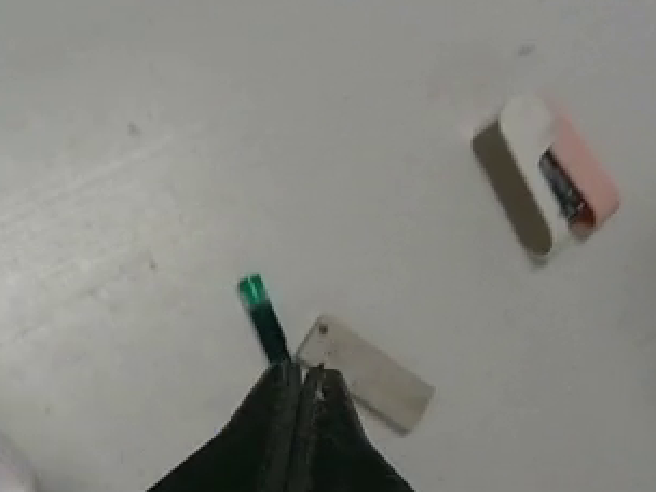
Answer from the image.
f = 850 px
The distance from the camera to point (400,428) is 334 mm.
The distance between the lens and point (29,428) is 298 mm.
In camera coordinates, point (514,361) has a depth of 357 mm.
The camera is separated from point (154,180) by 330 mm.
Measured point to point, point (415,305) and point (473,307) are 26 mm apart.
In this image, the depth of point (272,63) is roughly 354 mm.
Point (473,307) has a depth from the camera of 356 mm.
